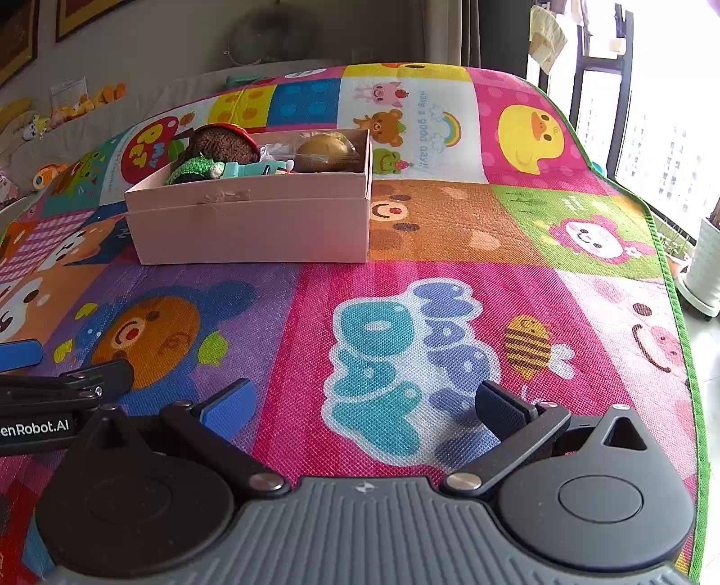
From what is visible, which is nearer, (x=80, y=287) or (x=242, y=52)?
(x=80, y=287)

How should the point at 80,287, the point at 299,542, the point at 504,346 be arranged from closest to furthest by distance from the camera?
1. the point at 299,542
2. the point at 504,346
3. the point at 80,287

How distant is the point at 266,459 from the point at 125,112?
1399 mm

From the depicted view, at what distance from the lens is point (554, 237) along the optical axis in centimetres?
29.8

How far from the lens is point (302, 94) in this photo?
414mm

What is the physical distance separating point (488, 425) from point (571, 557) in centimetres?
9.1

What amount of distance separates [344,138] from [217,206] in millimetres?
161

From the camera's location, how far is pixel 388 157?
1.362ft

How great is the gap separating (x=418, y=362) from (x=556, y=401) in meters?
0.078

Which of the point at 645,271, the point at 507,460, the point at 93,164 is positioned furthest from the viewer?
the point at 93,164

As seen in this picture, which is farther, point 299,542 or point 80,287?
point 80,287

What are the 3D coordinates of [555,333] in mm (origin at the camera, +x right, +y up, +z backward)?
(122, -19, -190)

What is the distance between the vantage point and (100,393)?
12.2cm

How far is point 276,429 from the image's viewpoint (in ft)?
0.460

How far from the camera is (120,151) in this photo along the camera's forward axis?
1.364ft

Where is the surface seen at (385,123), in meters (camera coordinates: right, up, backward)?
(0.028, 0.246, -0.410)

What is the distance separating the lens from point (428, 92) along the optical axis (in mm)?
410

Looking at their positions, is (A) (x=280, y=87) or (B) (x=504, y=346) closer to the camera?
(B) (x=504, y=346)

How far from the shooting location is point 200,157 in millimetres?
248

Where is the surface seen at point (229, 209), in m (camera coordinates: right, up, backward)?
(-0.096, 0.068, -0.219)

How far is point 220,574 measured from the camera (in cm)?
3.2

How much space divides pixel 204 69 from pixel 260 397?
1.365m

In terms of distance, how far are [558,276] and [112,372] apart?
312mm
